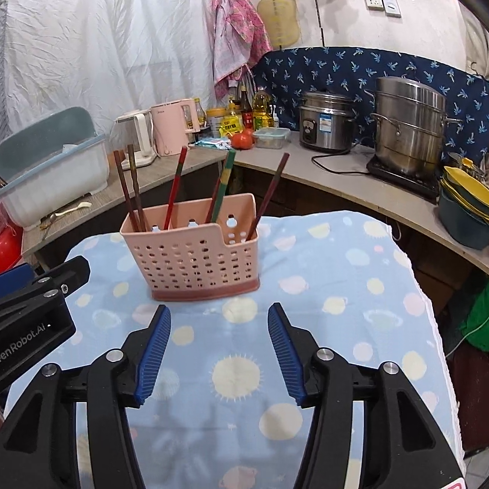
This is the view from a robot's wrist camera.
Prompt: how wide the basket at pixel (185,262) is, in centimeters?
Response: Looks like 18.0 cm.

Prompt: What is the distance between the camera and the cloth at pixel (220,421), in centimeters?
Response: Somewhere near 22.9 cm.

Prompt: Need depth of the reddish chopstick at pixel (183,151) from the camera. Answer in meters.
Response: About 0.292 m.

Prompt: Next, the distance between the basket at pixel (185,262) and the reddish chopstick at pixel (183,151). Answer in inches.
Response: approx 6.1 in

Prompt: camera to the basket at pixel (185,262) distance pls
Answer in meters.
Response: 0.329 m or so.

